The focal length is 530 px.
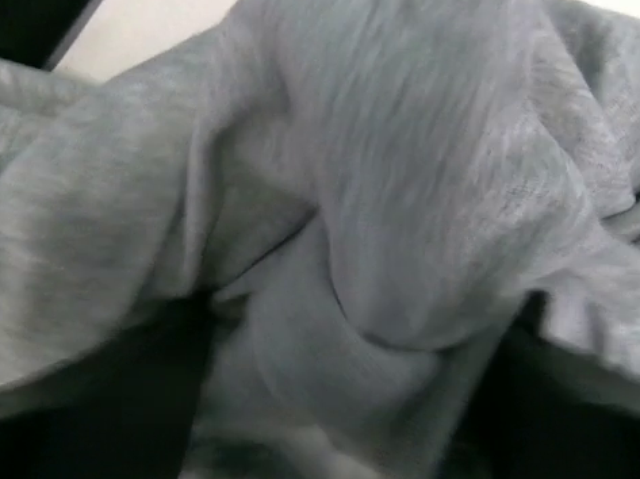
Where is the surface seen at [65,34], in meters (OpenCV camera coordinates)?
(-0.065, -0.052, 0.137)

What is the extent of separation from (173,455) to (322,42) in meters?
0.091

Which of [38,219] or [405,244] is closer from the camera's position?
[405,244]

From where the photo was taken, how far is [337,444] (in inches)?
4.45

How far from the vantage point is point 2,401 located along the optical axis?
76 millimetres

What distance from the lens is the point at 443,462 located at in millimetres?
113

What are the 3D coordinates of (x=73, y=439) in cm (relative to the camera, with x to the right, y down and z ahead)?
(-3.5, 2.8, 7.5)

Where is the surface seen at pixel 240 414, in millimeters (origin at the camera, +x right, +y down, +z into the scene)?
(-20, 43, 131)

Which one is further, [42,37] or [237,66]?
[42,37]

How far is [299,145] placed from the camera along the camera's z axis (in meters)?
0.106

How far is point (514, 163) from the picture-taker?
0.311 ft

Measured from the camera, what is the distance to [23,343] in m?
0.122

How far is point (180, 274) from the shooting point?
125 millimetres

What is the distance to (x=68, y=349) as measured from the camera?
125 mm

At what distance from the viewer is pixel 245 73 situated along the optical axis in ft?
0.343

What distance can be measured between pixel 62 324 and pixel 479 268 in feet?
0.305

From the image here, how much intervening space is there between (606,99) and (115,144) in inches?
4.40

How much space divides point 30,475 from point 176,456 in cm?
5.7

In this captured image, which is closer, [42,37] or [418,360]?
[418,360]

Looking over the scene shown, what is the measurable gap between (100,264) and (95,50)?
0.060m

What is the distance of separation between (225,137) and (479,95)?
0.051m
